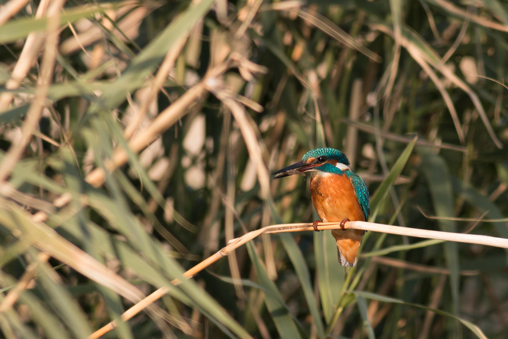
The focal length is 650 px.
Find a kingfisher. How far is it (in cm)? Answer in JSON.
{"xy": [335, 196], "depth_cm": 62.0}
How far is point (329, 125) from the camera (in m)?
0.79
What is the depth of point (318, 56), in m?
0.84
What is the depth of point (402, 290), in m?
0.83
